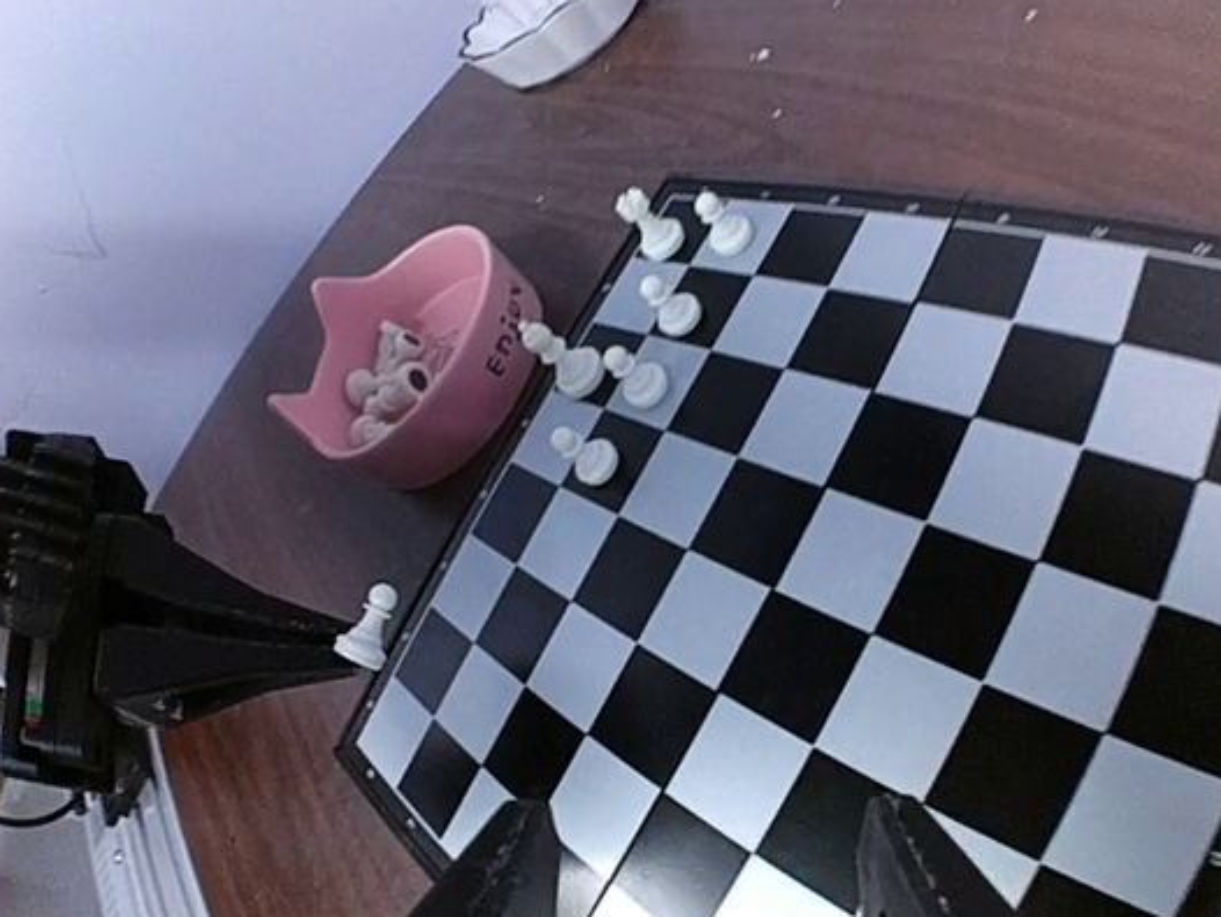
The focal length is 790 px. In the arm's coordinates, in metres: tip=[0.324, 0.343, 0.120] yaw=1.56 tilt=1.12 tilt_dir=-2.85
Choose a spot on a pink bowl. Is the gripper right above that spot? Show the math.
Pink bowl: at (449, 286)
Spot straight below the gripper: (921, 854)
Error right in the image ≈ -0.205 m
Error up in the image ≈ 0.279 m
Image right, in the arm's axes = (cos(yaw), sin(yaw)) = (cos(1.56), sin(1.56)) = (0.011, 1.000)
Image up, in the arm's axes = (-sin(yaw), cos(yaw)) = (-1.000, 0.011)
Move = error right * image right + error up * image up = -0.205 * (0.011, 1.000) + 0.279 * (-1.000, 0.011) = (-0.281, -0.202) m
Goal = tip + move = (0.324, 0.343) + (-0.281, -0.202) = (0.043, 0.141) m
Length of the move = sqrt((-0.281)^2 + (-0.202)^2) = 0.346 m
Lined up (within 0.02 m)? 0.346 >= 0.02, so no
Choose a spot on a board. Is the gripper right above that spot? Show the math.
Board: at (987, 523)
Spot straight below the gripper: (921, 854)
Error right in the image ≈ 0.028 m
Error up in the image ≈ 0.077 m
Image right, in the arm's axes = (cos(yaw), sin(yaw)) = (cos(1.56), sin(1.56)) = (0.011, 1.000)
Image up, in the arm's axes = (-sin(yaw), cos(yaw)) = (-1.000, 0.011)
Move = error right * image right + error up * image up = 0.028 * (0.011, 1.000) + 0.077 * (-1.000, 0.011) = (-0.077, 0.029) m
Goal = tip + move = (0.324, 0.343) + (-0.077, 0.029) = (0.247, 0.372) m
Length of the move = sqrt((-0.077)^2 + 0.029^2) = 0.082 m
Lined up (within 0.02 m)? 0.082 >= 0.02, so no
